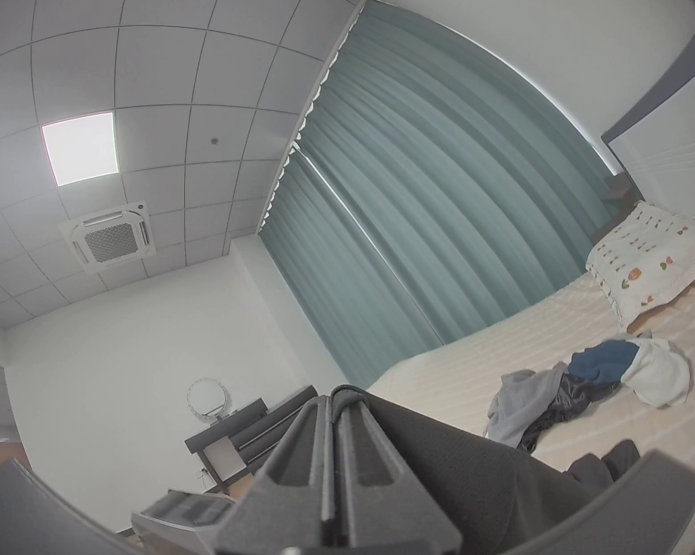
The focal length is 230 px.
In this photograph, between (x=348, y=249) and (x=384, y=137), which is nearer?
(x=384, y=137)

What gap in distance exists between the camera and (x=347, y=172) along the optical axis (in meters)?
2.03

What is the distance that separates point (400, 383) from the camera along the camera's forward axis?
1396 millimetres

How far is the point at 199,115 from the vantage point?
1436mm

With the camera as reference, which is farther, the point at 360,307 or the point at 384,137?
the point at 360,307

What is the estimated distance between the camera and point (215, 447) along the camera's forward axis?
2.02 metres

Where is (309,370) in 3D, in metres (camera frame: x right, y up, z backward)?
(-0.481, -1.208, -2.855)

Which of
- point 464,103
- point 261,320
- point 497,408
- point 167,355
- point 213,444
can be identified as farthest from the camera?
point 261,320

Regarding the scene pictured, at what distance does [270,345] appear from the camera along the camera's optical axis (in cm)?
306.6

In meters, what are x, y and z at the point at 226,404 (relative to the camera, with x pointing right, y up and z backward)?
(-1.470, -1.583, -2.403)

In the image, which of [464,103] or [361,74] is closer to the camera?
[464,103]

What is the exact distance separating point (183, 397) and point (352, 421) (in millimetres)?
3192

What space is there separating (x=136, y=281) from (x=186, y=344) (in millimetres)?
1197

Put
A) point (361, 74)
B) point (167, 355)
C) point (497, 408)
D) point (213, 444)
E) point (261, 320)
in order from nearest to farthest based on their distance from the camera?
point (497, 408) → point (361, 74) → point (213, 444) → point (167, 355) → point (261, 320)

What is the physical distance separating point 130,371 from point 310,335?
2396mm

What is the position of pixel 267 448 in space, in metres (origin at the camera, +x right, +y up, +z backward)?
(-0.854, -1.902, -2.100)

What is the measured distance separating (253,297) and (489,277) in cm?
290.0

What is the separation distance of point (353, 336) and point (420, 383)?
1.50m

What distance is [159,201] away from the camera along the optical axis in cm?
183.6

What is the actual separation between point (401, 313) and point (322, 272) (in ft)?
3.48

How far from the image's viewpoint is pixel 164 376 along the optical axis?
216.7cm

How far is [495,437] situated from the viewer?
426mm

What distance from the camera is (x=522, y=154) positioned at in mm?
1128
